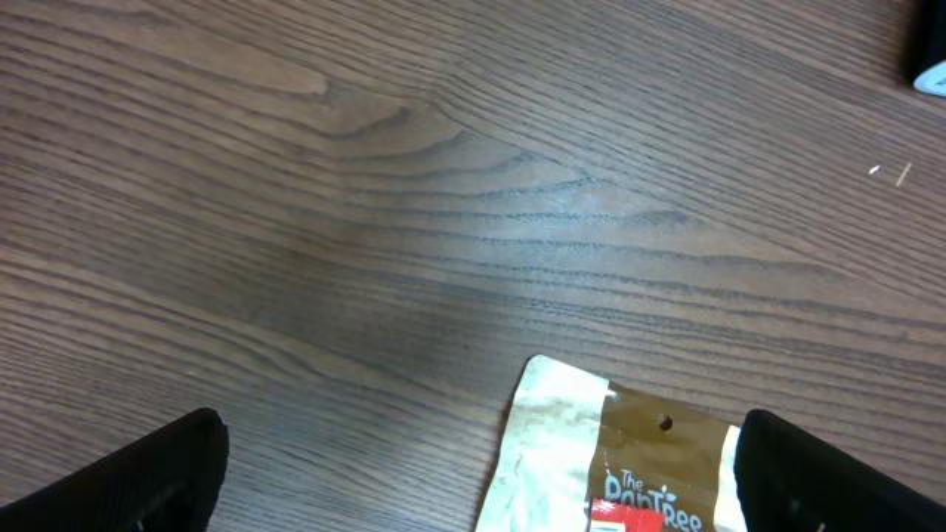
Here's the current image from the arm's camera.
What forward advance puts the fingertips level with the packet seen at 609,444? Answer: 102 millimeters.
up or down, end-effector frame, gripper line to the packet seen at 609,444, how far Answer: Down 109 millimeters.
Estimate how far the packet seen at 609,444 sits to the left or right of the gripper tips. Answer: Right 67 millimeters.
